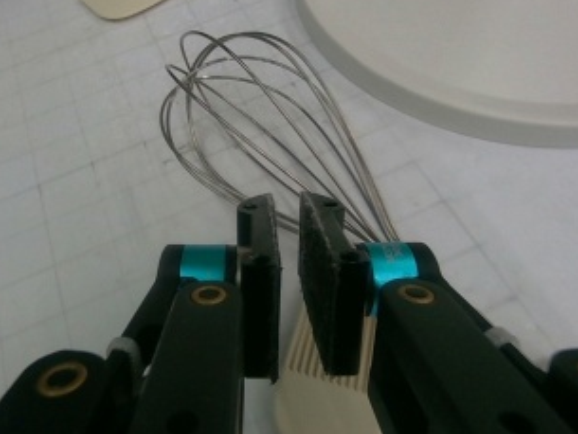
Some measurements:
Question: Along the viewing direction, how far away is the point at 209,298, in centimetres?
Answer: 6.2 centimetres

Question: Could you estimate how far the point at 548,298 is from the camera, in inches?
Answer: 5.6 inches

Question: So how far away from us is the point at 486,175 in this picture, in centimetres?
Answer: 16.2 centimetres

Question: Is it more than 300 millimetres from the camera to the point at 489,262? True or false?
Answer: False

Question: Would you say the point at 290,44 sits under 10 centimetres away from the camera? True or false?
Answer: False

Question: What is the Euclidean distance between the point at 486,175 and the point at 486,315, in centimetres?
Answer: 5.4 centimetres

